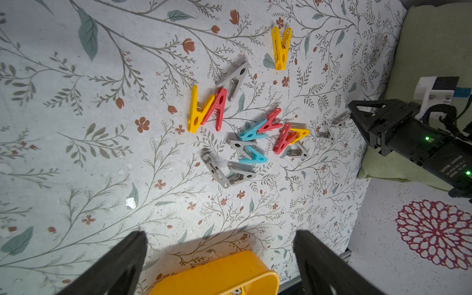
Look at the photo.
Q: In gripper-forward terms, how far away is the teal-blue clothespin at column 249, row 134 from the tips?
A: 0.184 m
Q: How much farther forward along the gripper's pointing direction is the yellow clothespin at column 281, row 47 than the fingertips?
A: 0.222 m
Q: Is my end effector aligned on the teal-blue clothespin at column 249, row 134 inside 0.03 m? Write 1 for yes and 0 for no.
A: 0
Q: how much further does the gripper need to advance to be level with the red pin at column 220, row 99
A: 0.170 m
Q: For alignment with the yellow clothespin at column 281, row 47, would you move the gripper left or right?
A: right
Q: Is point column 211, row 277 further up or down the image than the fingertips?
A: down
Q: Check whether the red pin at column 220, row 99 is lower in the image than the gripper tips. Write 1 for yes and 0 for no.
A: 0
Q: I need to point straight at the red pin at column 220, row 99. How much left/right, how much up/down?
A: 0.006 m to the left, 0.038 m up
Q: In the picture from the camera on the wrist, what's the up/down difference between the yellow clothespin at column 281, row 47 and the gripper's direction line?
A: 0.101 m up
